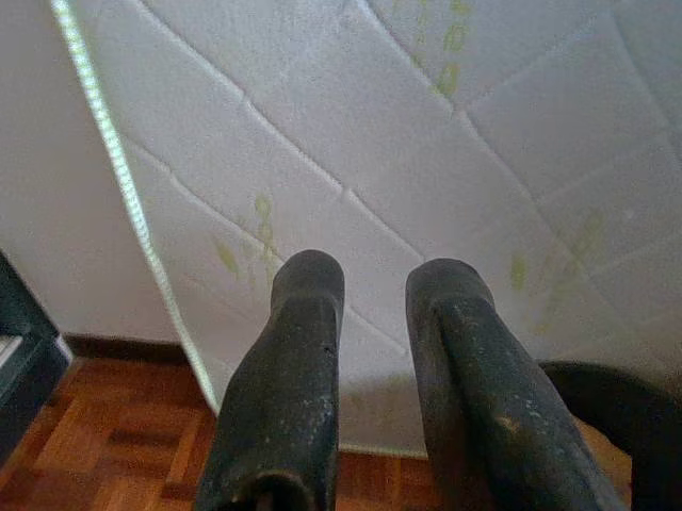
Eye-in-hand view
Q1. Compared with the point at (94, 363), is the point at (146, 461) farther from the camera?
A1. no

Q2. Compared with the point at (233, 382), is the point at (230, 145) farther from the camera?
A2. yes

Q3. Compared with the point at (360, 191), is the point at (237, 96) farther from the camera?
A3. no

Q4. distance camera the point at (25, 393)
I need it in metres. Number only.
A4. 0.752

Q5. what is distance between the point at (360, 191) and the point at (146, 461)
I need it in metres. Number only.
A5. 0.650

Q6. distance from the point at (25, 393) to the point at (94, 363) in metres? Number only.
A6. 0.122

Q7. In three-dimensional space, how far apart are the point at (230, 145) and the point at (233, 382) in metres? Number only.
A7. 0.303

